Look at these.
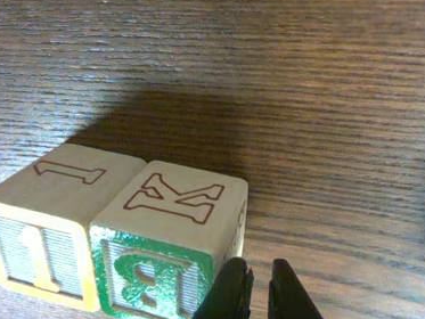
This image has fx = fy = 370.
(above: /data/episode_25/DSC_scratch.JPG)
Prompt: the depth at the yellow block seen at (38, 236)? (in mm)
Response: ~93 mm

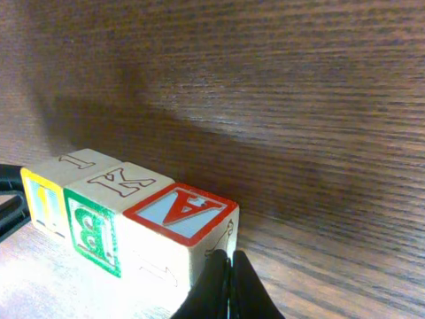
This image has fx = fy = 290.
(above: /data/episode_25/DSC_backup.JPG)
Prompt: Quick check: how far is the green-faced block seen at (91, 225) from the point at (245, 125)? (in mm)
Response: ~66 mm

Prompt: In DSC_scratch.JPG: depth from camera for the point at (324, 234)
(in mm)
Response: ~104 mm

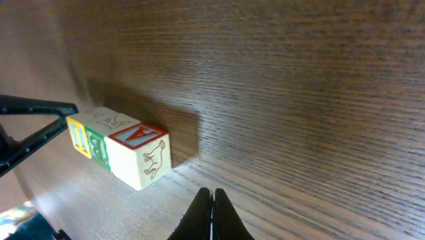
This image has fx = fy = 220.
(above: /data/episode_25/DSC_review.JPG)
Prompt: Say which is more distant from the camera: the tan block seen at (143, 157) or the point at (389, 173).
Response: The tan block seen at (143, 157)

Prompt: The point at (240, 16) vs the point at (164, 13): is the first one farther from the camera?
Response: No

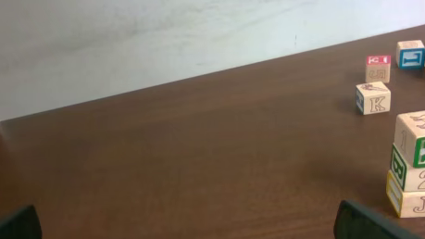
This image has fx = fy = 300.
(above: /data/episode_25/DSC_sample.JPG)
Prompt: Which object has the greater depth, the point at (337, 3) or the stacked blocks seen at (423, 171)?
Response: The point at (337, 3)

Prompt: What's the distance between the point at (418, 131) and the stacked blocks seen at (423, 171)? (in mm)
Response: ~37 mm

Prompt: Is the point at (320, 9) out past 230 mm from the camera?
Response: Yes

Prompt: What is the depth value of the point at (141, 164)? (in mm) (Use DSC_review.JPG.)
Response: ~134 mm

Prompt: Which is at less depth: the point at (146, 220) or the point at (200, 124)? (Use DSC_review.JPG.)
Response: The point at (200, 124)

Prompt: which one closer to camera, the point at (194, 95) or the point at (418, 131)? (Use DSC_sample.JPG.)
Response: The point at (418, 131)

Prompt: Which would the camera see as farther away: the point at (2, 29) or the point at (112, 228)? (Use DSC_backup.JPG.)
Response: The point at (2, 29)

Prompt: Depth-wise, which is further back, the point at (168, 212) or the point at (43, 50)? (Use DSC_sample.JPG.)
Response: The point at (43, 50)

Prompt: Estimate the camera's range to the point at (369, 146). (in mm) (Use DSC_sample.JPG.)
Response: ~353 mm

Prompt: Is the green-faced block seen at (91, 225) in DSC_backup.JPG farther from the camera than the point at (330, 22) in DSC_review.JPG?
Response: Yes

